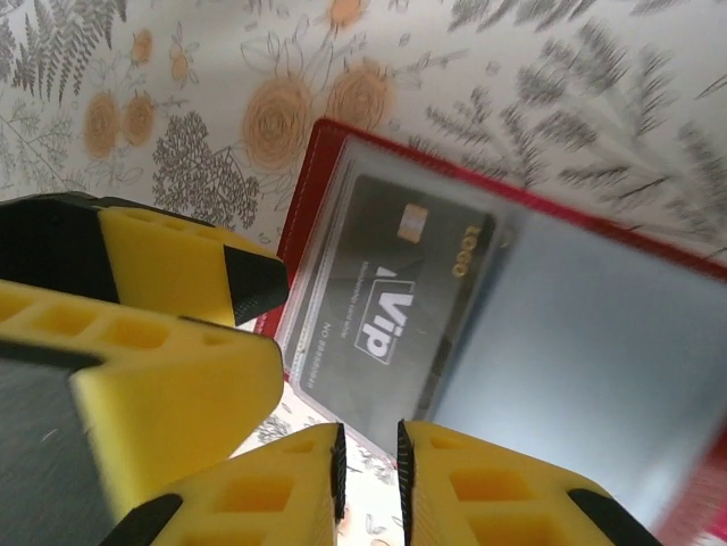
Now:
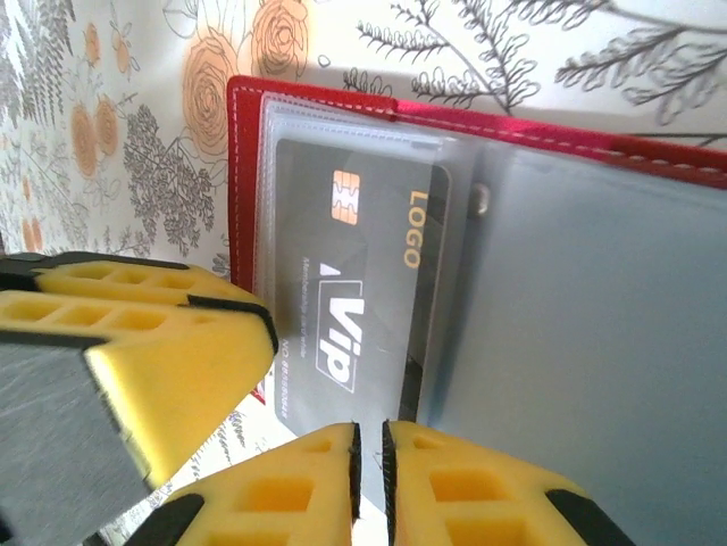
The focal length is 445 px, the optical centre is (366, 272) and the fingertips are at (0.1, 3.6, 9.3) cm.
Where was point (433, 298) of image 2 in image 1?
[469, 299]
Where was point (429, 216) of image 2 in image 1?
[478, 245]
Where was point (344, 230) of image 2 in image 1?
[406, 245]
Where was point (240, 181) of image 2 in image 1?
[305, 194]
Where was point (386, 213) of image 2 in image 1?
[444, 238]
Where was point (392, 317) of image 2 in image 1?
[435, 310]
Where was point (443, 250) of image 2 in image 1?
[484, 268]
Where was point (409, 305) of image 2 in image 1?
[450, 302]
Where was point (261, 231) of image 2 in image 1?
[318, 235]
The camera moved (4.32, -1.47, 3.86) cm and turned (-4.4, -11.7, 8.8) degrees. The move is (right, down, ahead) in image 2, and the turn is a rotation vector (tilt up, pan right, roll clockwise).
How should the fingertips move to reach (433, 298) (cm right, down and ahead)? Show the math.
Same point in image 1: (469, 299)
Lens distortion: small
Corrected for the turn = (469, 299) rotated by (4.4, 11.7, -8.8) degrees = (571, 241)
Parallax in x = 571 − 433 = 138 px
Pixels from centre = 571 − 366 = 205 px
Depth = (focal length × move right − pixels from centre × move ahead) / parallax = (445 × 4.32 − 205 × 3.86) / 138 = (1922.4 − 791.3) / 138 = 1131.1 / 138 = 8.2 cm
Right of the camera = (x − centre x) × depth / focal length = (433 − 366) × 8.2 / 445 = 1.2 cm
Down from the camera = (y − centre y) × depth / focal length = (298 − 272) × 8.2 / 445 = 0.5 cm
From the fingertips = (right, down, depth) − fingertips = (1.2, 0.5, 8.2) − (0.1, 3.6, 9.3) = (1.1, -3.1, -1.1) cm
Between the fingers? no
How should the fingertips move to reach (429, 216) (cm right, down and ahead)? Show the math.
Same point in image 1: (478, 245)
Lens distortion: small
Corrected for the turn = (478, 245) rotated by (4.4, 11.7, -8.8) degrees = (574, 181)
Parallax in x = 574 − 429 = 145 px
Pixels from centre = 574 − 366 = 208 px
Depth = (focal length × move right − pixels from centre × move ahead) / parallax = (445 × 4.32 − 208 × 3.86) / 145 = (1922.4 − 802.88) / 145 = 1119.52 / 145 = 7.7 cm
Right of the camera = (x − centre x) × depth / focal length = (429 − 366) × 7.7 / 445 = 1.1 cm
Down from the camera = (y − centre y) × depth / focal length = (216 − 272) × 7.7 / 445 = -1.0 cm
From the fingertips = (right, down, depth) − fingertips = (1.1, -1.0, 7.7) − (0.1, 3.6, 9.3) = (1.0, -4.6, -1.6) cm
Between the fingers? no
